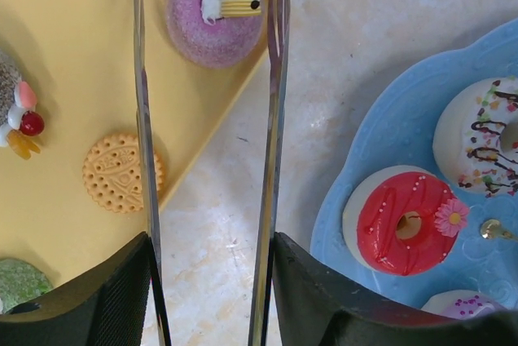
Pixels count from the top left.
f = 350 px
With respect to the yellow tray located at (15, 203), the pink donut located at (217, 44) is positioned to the right in the frame.
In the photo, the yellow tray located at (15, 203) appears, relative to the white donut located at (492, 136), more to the left.
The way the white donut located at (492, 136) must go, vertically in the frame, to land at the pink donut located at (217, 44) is up.
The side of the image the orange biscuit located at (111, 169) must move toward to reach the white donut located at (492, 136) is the right.
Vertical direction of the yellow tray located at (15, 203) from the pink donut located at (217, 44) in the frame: down
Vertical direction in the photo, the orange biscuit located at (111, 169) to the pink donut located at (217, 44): up.
